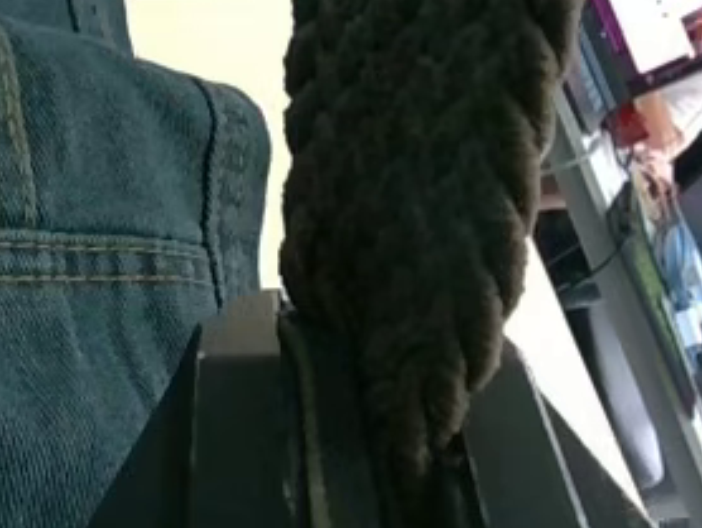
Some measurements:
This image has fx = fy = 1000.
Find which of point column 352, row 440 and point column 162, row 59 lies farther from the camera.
point column 162, row 59
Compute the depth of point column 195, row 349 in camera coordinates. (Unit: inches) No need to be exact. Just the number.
3
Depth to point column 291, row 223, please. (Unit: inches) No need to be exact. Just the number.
3
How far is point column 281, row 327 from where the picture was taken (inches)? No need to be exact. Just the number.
3
